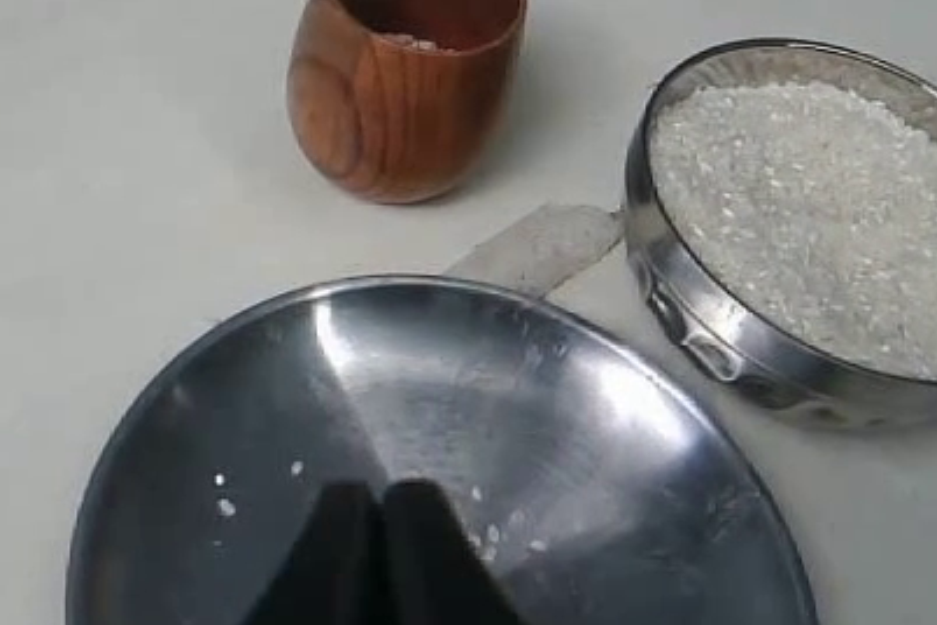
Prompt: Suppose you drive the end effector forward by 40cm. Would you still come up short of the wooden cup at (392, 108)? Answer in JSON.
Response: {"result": false}

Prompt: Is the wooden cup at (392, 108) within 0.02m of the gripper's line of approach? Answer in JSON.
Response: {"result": true}

